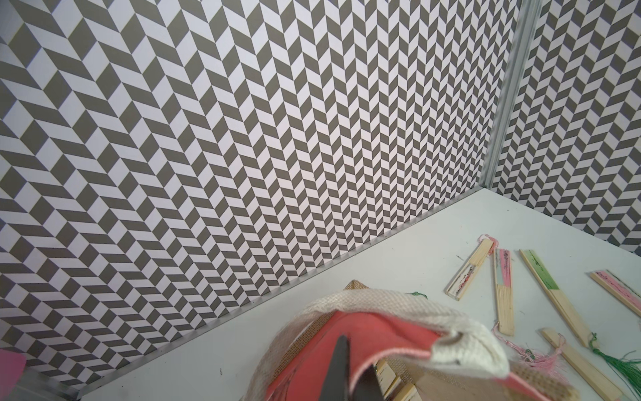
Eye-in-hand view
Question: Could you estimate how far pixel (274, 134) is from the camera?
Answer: 397 millimetres.

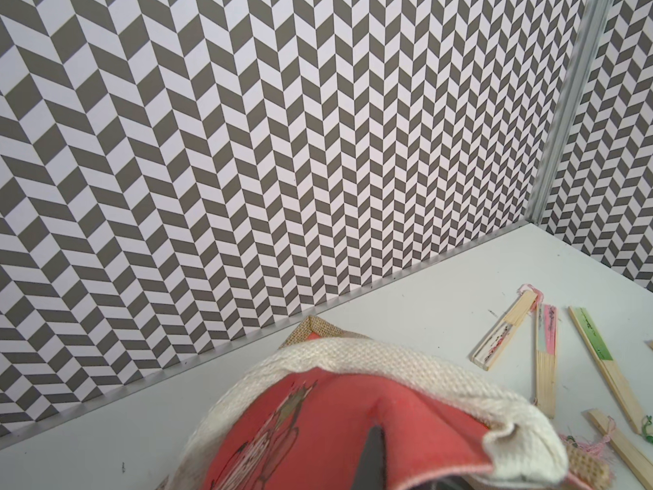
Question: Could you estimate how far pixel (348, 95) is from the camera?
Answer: 450 millimetres.

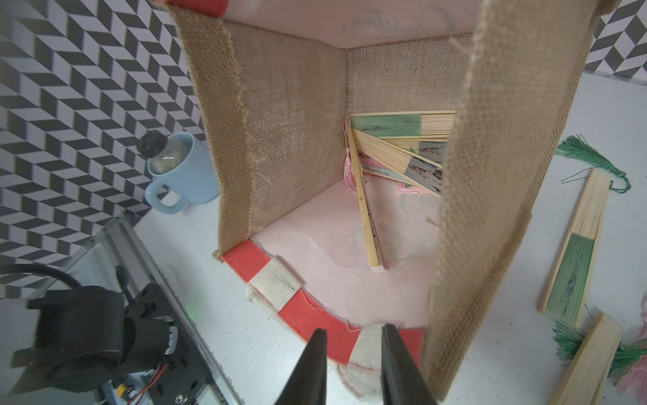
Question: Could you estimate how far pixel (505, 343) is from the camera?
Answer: 252 millimetres.

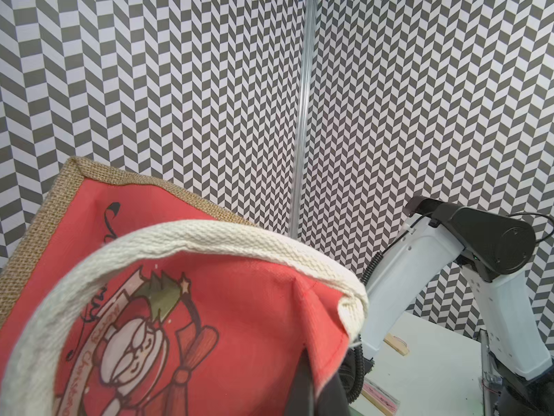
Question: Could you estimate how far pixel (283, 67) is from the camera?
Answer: 829 millimetres.

